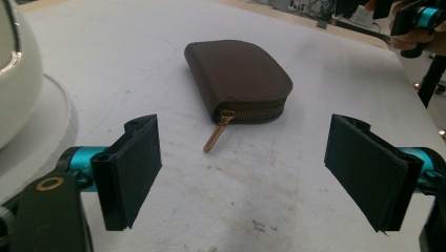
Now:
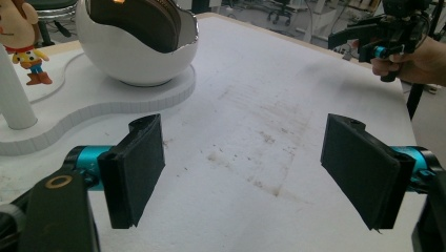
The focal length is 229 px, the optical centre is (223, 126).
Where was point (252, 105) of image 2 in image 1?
[193, 163]
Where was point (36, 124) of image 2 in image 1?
out of view
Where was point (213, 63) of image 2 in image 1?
[121, 69]
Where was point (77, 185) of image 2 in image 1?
on the gripper
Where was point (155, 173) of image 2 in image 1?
on the gripper
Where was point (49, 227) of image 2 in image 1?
on the gripper
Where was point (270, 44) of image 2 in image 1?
[220, 16]
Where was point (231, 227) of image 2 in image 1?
out of view
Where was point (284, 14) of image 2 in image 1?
out of view
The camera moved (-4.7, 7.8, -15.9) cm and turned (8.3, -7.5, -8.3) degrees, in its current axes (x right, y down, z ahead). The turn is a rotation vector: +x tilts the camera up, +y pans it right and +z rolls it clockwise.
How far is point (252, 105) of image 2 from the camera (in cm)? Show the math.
Same point in image 1: (193, 163)
Lens distortion: small
With the camera's turn undone = (193, 163) rotated by (-8.3, 7.5, 8.3) degrees = (215, 195)
Parallax in y = 195 - 105 = 90 px
Pixels from centre = 195 - 126 = 69 px
Depth = (focal length * move down - pixels from centre * move ahead) / parallax = (229 * 7.8 - 69 * (-15.9)) / 90 = (1786.2 - (-1097.1)) / 90 = 2883.3 / 90 = 32.0 cm
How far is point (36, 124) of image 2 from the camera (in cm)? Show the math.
Same point in image 1: out of view, so can't triangulate
Estimated depth ≈ 20.6 cm
